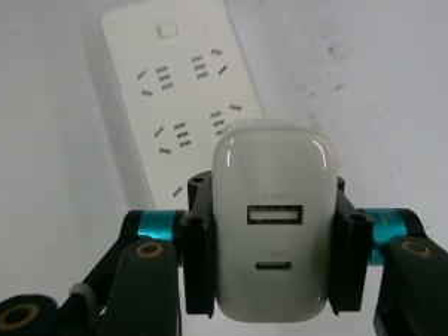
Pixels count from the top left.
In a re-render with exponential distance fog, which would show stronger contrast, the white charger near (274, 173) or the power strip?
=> The white charger.
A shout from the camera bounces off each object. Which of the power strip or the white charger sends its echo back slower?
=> The power strip.
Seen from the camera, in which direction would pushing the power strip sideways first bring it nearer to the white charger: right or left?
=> Right.
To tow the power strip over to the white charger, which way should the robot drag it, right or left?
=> Right.
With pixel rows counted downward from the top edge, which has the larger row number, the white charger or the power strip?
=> The white charger.
